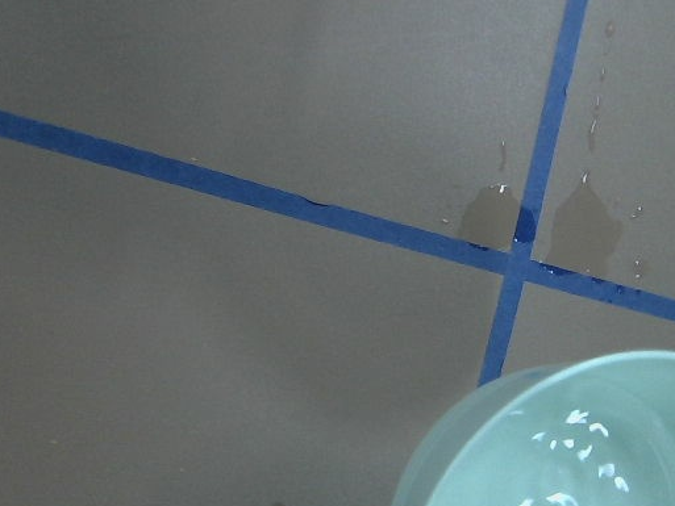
The surface at (250, 259) is less than 0.6 m from camera, true?
(1) No
(2) Yes
2
Estimate how far from the lens the surface at (121, 34) is.
(1) 0.833 m
(2) 0.478 m
(3) 0.158 m
(4) 0.275 m
4
How big is the depth gap between the surface at (21, 372) and the surface at (579, 471)?
(1) 0.141 m
(2) 0.073 m
2
Depth reading at the surface at (491, 112)?
(1) 0.663 m
(2) 0.303 m
(3) 0.448 m
(4) 0.982 m
2
Distance of the surface at (159, 142) from the lens?
(1) 0.126 m
(2) 0.607 m
(3) 0.057 m
(4) 0.276 m
4
What's the range from the camera to the surface at (66, 383)?
(1) 0.272 m
(2) 0.179 m
(3) 0.411 m
1
In three-dimensional space, how far apart are the surface at (21, 372) and the surface at (159, 142)?
(1) 0.118 m
(2) 0.227 m
1
